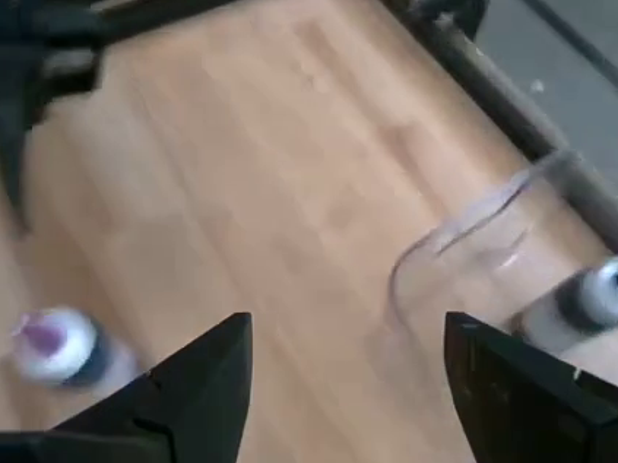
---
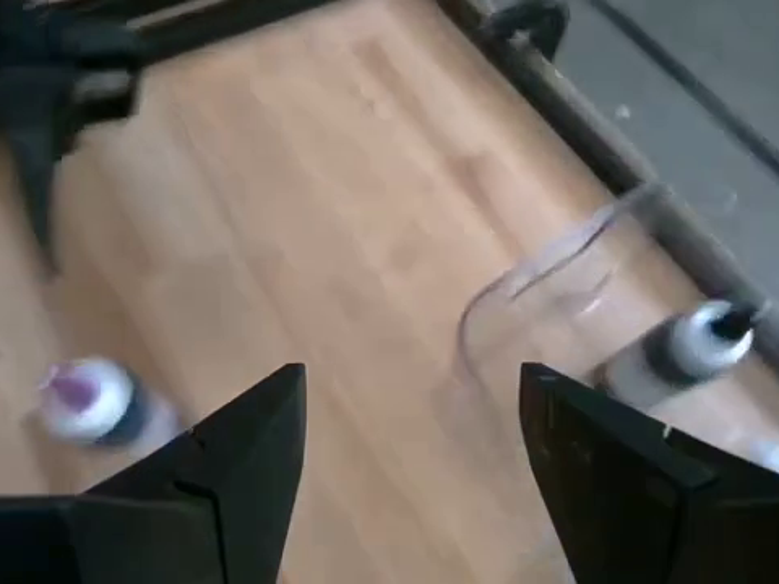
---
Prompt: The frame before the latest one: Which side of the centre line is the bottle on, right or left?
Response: right

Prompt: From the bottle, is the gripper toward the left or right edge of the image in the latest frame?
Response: left

